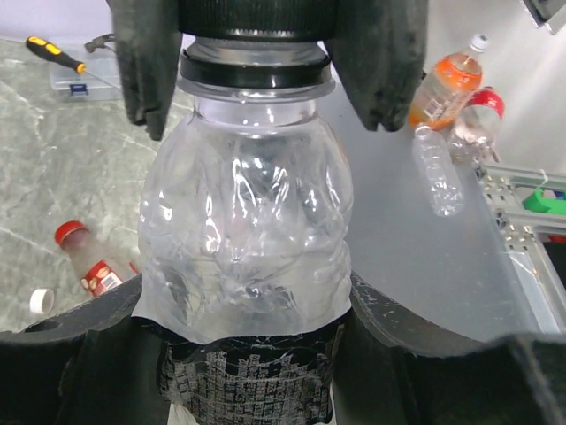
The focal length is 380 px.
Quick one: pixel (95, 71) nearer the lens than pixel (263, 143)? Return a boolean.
False
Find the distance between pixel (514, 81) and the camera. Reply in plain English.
Close to 970 mm.
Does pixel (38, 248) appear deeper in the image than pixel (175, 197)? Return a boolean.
True
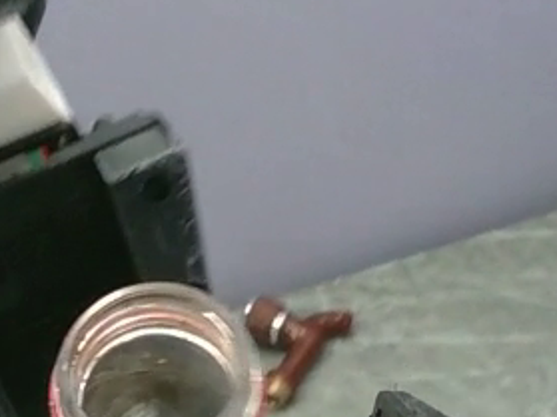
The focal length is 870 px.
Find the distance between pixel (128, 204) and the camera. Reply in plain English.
Close to 212 mm.
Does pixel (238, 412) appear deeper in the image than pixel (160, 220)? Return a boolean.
False
